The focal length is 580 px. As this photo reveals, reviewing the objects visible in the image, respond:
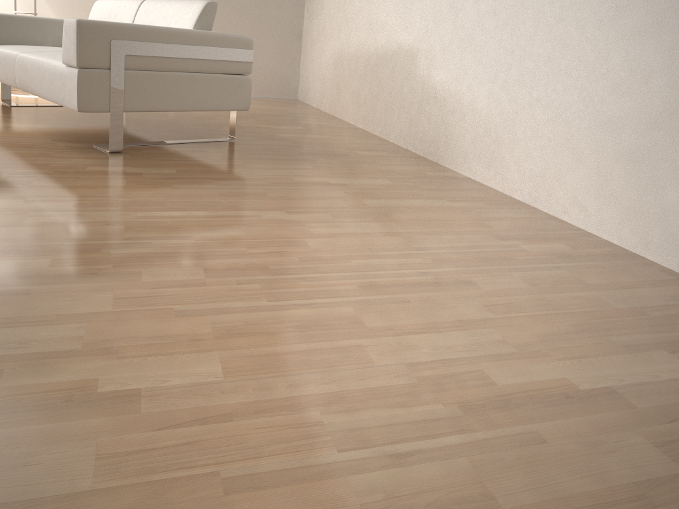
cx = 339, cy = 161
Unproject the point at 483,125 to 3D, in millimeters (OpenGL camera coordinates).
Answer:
(667, 168, -2697)

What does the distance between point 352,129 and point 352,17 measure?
935 millimetres

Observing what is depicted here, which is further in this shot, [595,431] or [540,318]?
[540,318]

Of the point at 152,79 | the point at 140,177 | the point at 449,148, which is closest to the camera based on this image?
the point at 140,177

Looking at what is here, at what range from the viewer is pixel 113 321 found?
3.70 feet

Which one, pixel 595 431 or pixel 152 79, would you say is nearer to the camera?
pixel 595 431

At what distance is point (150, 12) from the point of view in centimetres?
332

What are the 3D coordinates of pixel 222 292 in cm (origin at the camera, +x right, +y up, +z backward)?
(-26, -29, -130)

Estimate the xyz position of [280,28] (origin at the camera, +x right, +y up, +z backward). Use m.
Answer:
(-0.58, 1.31, -5.70)

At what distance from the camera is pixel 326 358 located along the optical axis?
1.06 m

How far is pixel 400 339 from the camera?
1160 millimetres

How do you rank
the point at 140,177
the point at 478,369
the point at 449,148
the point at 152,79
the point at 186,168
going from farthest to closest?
the point at 449,148
the point at 152,79
the point at 186,168
the point at 140,177
the point at 478,369

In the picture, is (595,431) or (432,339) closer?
(595,431)

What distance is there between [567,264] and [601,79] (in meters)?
0.71

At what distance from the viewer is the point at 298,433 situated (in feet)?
2.79

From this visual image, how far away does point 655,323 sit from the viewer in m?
1.34

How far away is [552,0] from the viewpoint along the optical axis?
2259mm

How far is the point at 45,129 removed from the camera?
3.04m

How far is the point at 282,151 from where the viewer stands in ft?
9.94

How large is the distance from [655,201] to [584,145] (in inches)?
14.0

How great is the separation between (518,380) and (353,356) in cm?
30

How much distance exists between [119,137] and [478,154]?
1653 mm

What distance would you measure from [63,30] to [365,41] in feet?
7.10
